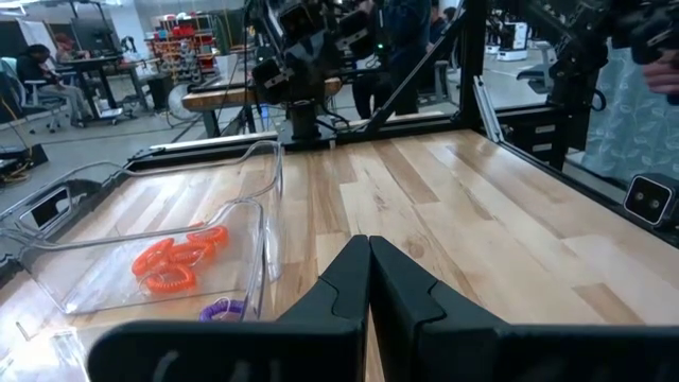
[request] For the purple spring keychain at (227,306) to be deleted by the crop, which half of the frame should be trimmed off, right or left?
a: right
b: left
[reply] b
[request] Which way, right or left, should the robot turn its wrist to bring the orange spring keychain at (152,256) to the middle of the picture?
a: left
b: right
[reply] a
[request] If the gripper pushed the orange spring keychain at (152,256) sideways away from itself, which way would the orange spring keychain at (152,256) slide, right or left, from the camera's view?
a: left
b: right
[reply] a
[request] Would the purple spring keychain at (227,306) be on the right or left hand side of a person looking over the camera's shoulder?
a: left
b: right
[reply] a
